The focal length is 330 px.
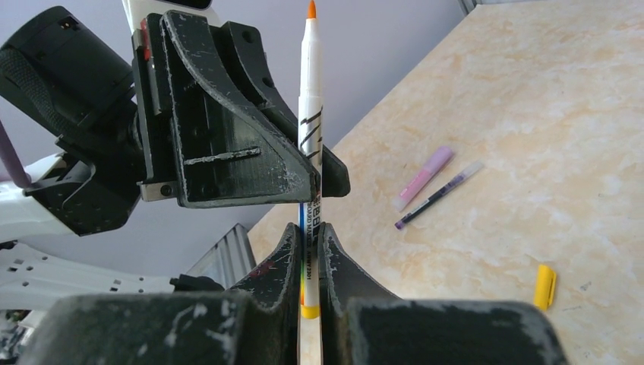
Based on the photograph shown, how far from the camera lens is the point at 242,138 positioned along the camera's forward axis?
0.494ft

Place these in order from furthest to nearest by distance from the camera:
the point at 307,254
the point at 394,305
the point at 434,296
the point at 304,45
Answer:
the point at 434,296 → the point at 304,45 → the point at 307,254 → the point at 394,305

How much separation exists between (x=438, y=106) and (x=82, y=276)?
1.913 ft

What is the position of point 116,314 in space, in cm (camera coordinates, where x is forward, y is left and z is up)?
(3.3, 2.1, -1.3)

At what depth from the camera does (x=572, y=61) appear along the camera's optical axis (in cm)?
44.9

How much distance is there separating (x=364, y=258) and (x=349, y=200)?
0.421 feet

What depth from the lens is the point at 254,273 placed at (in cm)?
9.0

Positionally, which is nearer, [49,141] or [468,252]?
[468,252]

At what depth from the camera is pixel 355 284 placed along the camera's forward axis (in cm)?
8.1

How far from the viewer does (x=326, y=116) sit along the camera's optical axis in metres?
0.731

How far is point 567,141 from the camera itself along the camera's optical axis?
38.2cm

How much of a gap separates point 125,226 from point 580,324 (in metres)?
0.750

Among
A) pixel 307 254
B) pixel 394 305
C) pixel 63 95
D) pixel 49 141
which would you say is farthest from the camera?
pixel 49 141

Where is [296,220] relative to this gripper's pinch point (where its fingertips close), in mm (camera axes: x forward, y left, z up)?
(487, 46, -49)

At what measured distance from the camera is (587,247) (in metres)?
0.306

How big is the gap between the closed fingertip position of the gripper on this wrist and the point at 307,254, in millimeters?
44

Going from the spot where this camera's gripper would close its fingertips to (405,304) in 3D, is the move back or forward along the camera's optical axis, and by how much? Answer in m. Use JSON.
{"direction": "back", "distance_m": 0.115}

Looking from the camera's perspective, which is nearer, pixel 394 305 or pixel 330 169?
pixel 394 305

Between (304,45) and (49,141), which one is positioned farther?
(49,141)

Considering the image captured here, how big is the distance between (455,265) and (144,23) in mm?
367

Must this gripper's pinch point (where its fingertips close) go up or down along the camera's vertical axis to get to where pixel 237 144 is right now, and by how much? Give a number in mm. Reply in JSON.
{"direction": "up", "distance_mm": 39}

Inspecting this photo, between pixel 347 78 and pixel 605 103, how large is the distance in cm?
45.3

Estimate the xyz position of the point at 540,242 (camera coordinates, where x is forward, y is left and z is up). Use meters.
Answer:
(0.334, -0.224, -0.060)

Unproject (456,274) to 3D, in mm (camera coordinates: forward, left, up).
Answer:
(370, -151, -101)

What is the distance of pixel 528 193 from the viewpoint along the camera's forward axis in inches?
14.71

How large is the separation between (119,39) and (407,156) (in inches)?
20.56

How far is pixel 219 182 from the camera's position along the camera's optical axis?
6.64 inches
